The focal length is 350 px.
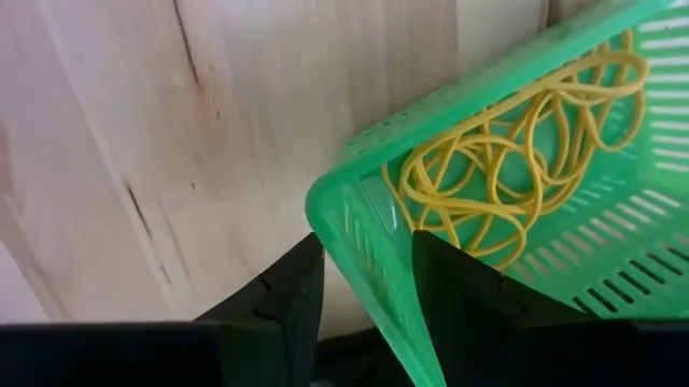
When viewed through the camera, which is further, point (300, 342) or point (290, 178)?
point (290, 178)

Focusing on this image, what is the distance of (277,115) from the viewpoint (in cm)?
14.2

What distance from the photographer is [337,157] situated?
153mm

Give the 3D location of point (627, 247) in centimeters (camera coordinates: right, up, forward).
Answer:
(12.9, -2.5, 15.7)

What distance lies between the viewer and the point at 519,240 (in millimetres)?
165

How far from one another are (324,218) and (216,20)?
0.084 metres

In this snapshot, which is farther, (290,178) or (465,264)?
(290,178)

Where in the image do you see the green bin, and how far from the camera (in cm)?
(547, 256), 16.7 cm

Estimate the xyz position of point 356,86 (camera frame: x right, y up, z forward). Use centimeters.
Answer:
(0.6, 4.3, 14.3)

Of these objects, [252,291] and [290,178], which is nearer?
[252,291]

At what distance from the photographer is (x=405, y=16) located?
0.443ft

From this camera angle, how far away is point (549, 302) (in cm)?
6.5

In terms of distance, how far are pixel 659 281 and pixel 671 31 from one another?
0.101 m

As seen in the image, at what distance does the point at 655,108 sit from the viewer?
154 millimetres

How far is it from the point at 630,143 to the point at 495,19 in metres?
0.089

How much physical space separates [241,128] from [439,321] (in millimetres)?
103

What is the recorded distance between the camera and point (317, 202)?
0.323ft

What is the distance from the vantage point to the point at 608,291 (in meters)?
0.149
